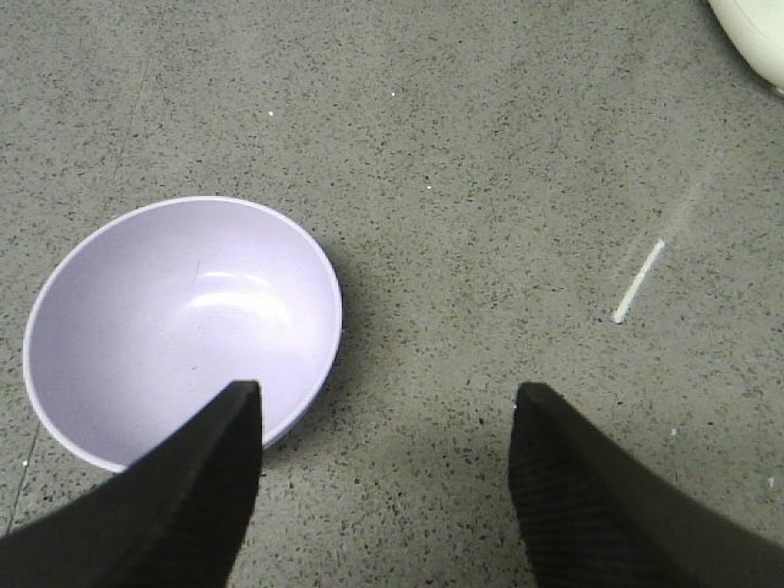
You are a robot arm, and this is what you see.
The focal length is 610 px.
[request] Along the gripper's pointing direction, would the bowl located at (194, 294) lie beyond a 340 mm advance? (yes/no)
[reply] No
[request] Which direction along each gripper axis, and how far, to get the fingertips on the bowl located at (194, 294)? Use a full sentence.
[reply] Using the gripper's own axes, the move from the fingertips to the bowl located at (194, 294) is 101 mm left, 53 mm down and 194 mm forward.
